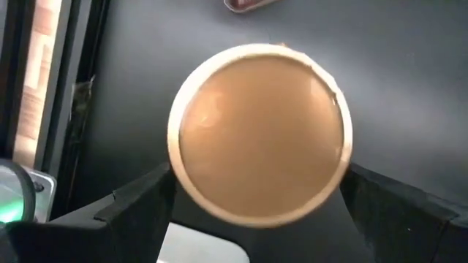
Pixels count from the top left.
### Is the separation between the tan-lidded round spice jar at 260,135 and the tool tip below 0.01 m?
nope

